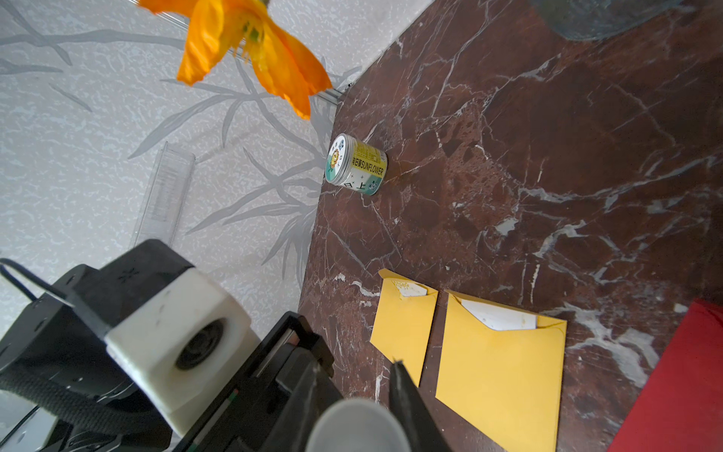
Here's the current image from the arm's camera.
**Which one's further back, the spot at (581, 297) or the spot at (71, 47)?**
the spot at (71, 47)

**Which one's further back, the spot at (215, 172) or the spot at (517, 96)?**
the spot at (215, 172)

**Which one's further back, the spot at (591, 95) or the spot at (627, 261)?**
the spot at (591, 95)

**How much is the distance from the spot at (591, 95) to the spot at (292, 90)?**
roughly 10.1 inches

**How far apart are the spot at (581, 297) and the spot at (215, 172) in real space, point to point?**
roughly 28.8 inches

